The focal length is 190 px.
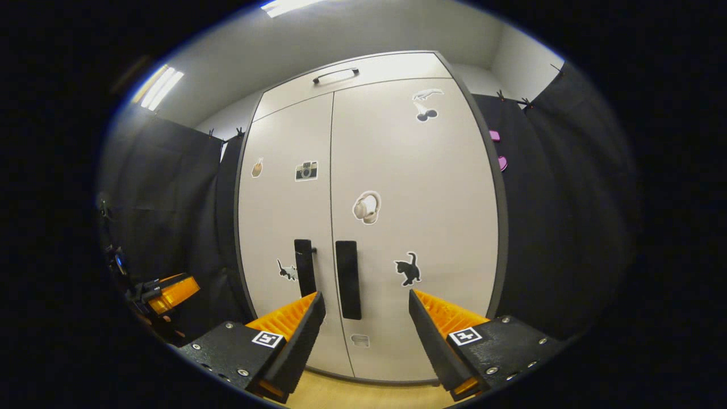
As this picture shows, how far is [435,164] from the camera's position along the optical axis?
25.4 centimetres

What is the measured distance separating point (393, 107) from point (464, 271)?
335mm

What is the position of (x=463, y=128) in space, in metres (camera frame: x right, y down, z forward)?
(0.165, -0.153, 0.243)

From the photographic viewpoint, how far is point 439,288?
9.22 inches

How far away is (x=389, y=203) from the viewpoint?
0.27m

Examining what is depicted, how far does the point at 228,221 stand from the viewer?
0.74 metres

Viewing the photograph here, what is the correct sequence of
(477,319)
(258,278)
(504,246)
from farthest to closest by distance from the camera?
(258,278)
(504,246)
(477,319)

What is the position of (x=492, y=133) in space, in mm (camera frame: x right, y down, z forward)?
(643, -434, 673)

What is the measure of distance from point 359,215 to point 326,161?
0.403 feet

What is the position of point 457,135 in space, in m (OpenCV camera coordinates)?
(0.151, -0.136, 0.246)

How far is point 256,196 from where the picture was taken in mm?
345

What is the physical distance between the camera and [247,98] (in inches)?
61.03

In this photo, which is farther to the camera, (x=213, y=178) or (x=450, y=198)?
(x=213, y=178)

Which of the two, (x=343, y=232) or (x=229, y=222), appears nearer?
(x=343, y=232)

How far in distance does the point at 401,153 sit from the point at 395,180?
0.05m

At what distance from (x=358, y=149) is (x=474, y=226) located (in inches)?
9.09

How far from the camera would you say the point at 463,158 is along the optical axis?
0.790 ft

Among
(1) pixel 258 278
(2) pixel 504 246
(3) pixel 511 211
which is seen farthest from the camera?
(3) pixel 511 211

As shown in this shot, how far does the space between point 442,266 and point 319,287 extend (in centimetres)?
20.6

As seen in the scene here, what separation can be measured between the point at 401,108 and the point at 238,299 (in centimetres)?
114.0

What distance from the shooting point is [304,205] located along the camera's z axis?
0.31 m

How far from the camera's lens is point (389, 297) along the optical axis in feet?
0.83
